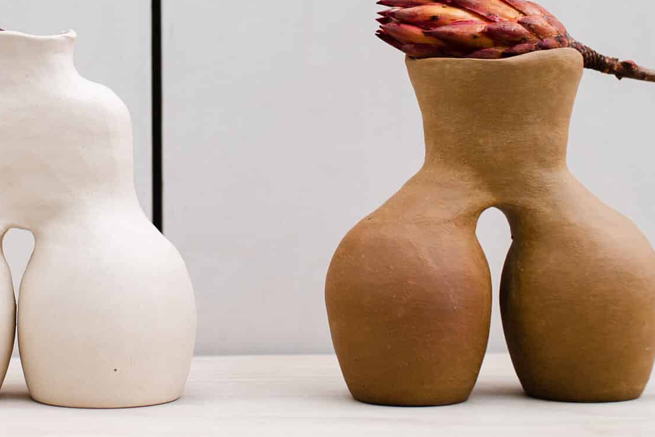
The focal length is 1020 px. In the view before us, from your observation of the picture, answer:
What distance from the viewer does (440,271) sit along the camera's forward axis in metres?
0.58

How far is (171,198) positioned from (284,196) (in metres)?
0.09

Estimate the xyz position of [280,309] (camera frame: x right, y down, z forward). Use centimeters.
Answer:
(-4, 7, 84)

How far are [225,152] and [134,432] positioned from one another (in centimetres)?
35

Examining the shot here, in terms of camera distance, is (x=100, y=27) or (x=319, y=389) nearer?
(x=319, y=389)

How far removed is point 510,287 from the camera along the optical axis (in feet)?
2.07

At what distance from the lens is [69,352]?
22.7 inches

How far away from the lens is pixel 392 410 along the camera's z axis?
588 mm

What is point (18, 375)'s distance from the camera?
2.31 ft

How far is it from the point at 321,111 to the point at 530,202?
0.27m

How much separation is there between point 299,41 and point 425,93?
0.79 ft

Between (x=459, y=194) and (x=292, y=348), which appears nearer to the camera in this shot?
(x=459, y=194)

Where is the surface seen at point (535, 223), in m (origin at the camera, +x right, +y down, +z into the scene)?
(0.12, 0.00, 0.62)

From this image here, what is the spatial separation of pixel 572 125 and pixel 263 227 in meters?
0.28

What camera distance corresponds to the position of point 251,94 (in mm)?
835

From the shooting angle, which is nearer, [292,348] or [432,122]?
[432,122]

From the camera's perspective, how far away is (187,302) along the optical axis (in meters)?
0.61

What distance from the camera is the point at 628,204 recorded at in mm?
901

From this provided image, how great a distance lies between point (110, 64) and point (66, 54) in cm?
21

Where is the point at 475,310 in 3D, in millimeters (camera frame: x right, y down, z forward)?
(83, 51, 596)

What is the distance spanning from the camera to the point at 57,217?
0.60m
